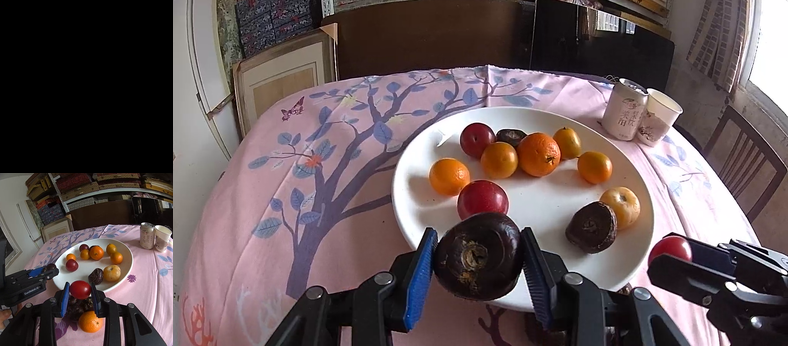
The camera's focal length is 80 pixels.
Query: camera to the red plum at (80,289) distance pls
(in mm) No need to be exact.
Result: about 104 millimetres
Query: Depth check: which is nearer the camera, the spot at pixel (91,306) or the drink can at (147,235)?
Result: the spot at pixel (91,306)
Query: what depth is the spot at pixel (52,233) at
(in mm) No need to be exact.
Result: about 1246 millimetres
